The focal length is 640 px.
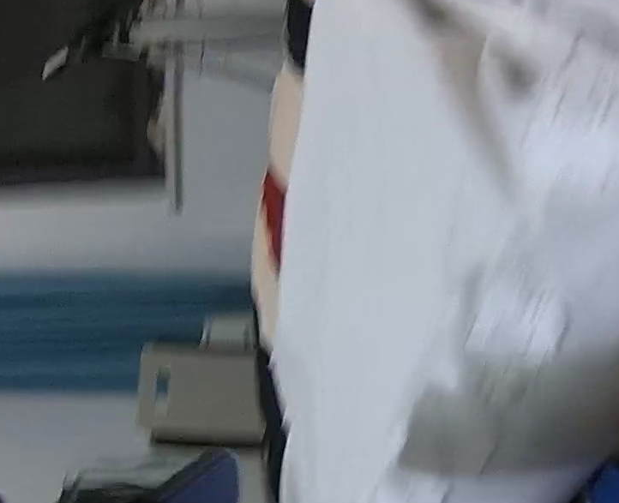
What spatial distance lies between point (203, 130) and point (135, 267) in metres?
0.54

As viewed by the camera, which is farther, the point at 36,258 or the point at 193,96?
the point at 36,258

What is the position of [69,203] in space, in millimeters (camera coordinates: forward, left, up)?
(1923, 766, 161)

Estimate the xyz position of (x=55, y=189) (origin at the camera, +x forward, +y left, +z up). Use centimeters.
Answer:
(190.8, 81.0, 20.4)

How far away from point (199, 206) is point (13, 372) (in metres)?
0.91

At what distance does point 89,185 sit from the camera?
75.98 inches

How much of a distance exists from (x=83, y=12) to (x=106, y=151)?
0.45 meters

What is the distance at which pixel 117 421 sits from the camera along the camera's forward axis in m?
2.12

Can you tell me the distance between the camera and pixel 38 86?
5.863ft

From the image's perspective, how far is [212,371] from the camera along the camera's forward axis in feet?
5.21

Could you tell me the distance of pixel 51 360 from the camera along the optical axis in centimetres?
207.8

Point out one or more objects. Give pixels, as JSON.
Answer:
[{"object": "white garment", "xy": [490, 188]}]

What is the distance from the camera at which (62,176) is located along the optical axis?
6.342ft

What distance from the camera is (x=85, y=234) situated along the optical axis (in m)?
1.99

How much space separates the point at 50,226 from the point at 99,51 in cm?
78.7

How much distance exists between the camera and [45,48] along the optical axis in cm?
173.1
